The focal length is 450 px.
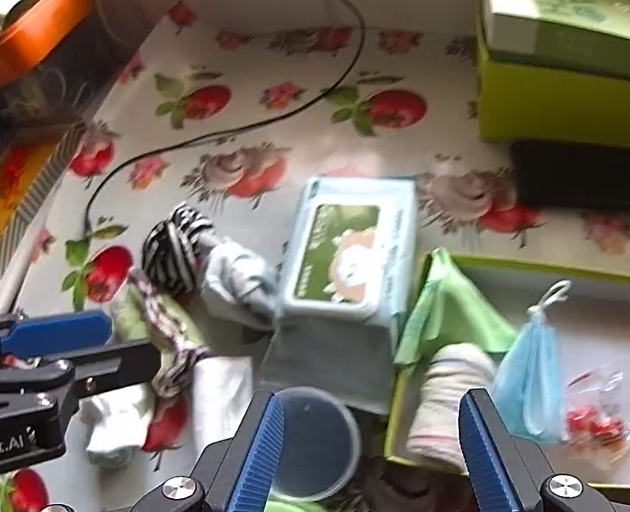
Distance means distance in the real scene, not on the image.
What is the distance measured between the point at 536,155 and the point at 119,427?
17.31 inches

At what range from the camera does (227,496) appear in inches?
3.04

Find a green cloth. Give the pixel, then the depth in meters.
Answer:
(452,312), 0.287 meters

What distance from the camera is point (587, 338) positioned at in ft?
0.937

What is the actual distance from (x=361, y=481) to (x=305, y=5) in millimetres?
562

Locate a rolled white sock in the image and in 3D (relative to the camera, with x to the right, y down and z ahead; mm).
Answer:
[446, 400], at (79, 88, 252)

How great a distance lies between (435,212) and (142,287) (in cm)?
26.6

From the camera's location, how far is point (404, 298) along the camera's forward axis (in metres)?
0.289

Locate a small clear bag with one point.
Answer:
[595,424]

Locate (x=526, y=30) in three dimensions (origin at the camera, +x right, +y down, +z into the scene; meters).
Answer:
(0.165, -0.188, 0.299)

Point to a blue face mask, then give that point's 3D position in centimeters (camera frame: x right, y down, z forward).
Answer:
(529, 380), at (13.9, 8.1, 25.8)

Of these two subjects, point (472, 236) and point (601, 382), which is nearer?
point (601, 382)

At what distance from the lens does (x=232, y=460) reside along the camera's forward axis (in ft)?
0.296

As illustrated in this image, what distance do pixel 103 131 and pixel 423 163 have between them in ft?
1.326

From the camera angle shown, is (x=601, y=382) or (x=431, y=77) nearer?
(x=601, y=382)

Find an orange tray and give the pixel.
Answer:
(20, 34)

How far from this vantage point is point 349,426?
9.78 inches

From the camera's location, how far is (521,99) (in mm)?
358

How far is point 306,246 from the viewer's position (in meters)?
0.312

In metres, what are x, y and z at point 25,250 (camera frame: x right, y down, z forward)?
(-0.400, -0.014, 0.518)

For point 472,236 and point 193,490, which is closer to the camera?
point 193,490

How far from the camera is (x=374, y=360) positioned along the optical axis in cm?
28.0
